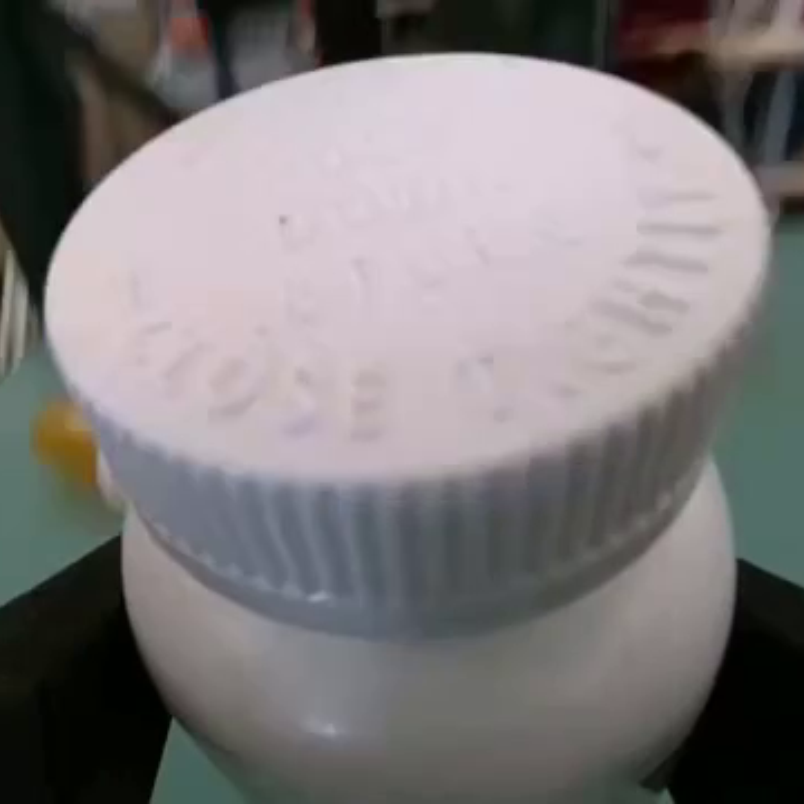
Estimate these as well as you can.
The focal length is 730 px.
the white cap located at (407, 282)_width = 2.0 inches
the white cap located at (407, 282) depth (from camera) = 2.2 inches
